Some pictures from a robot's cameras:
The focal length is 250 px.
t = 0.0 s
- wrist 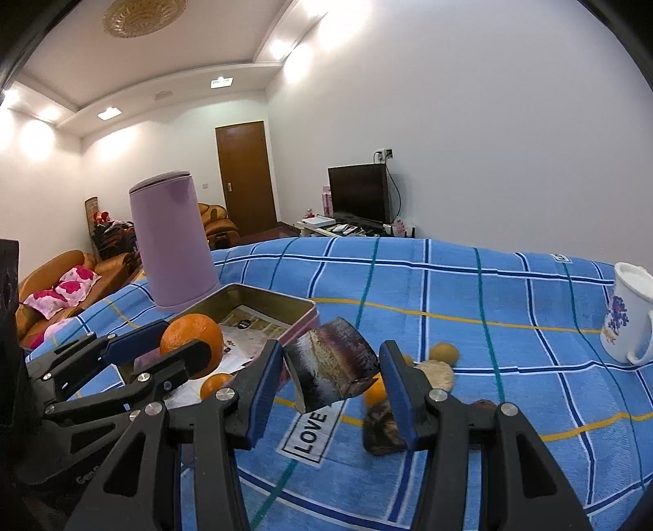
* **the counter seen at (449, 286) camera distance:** 0.304 m.
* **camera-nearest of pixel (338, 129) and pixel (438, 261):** Pixel (438, 261).
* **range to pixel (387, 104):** 1.472 m.
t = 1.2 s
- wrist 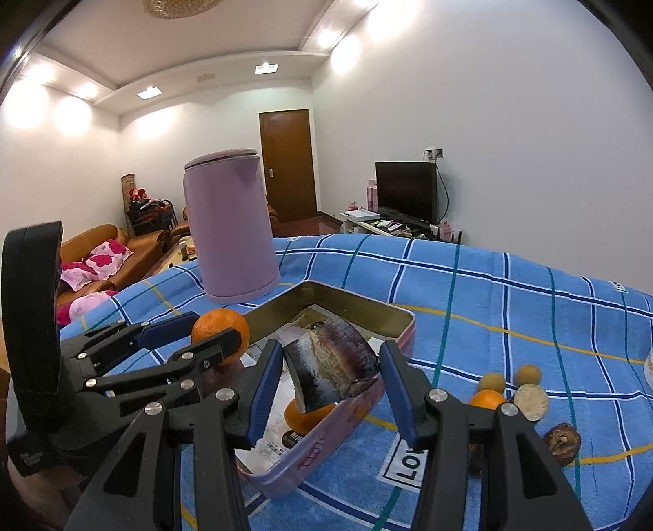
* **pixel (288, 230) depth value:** 3.759 m.
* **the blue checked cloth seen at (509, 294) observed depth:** 0.269 m.
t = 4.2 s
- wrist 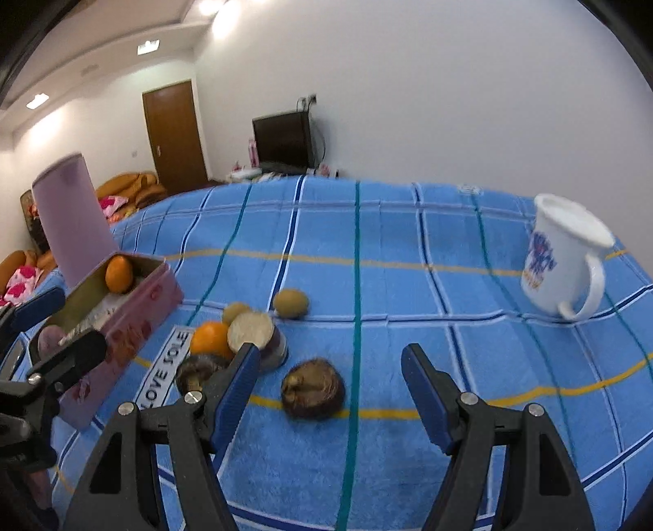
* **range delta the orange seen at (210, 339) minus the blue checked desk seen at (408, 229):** -0.118 m.
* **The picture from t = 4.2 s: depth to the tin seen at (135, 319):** 0.178 m.
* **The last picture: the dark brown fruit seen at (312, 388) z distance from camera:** 0.135 m.
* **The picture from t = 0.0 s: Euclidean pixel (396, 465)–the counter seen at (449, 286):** 0.237 m.
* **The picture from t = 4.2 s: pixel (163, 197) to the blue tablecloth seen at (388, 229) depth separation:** 2.360 m.
